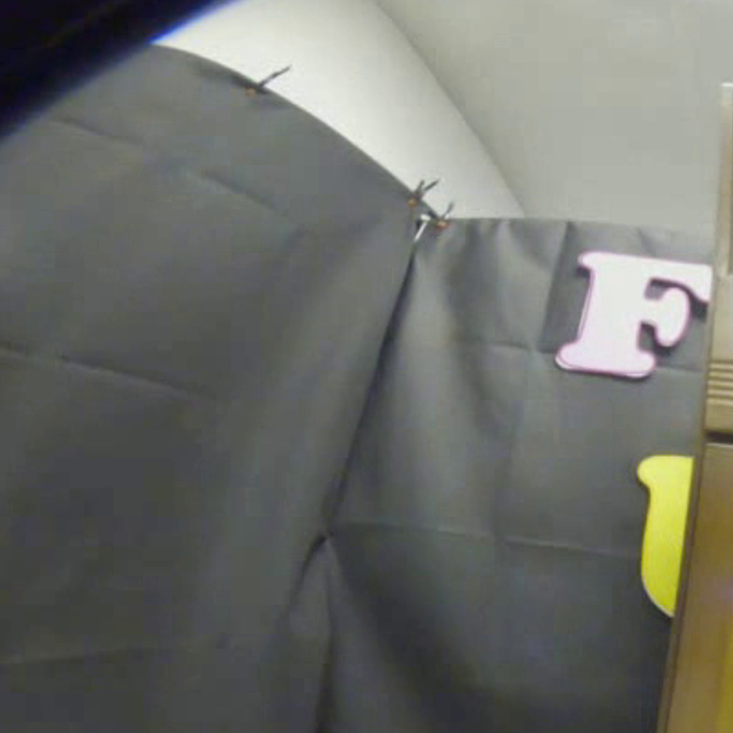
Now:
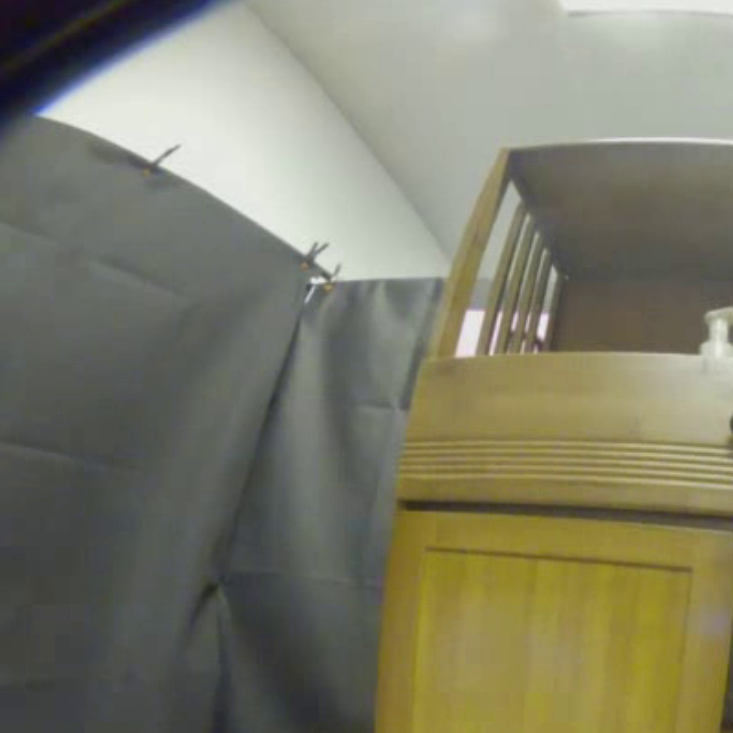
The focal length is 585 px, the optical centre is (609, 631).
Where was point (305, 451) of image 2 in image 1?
[430, 393]
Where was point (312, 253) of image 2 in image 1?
[419, 190]
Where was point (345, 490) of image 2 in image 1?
[479, 436]
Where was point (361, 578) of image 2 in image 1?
[502, 533]
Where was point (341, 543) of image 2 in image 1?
[477, 494]
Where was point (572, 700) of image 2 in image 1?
out of view
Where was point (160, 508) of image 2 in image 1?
[264, 449]
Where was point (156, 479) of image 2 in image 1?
[260, 416]
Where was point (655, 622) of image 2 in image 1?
out of view
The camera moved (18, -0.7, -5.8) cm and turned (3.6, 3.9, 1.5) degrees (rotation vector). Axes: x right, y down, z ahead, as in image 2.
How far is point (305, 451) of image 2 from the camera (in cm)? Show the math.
Match in image 1: (430, 393)
Lens distortion: too large to triangulate
Depth: about 86.0 cm
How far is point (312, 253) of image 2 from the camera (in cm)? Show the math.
Match in image 1: (419, 190)
Lens distortion: too large to triangulate
Depth: about 85.5 cm
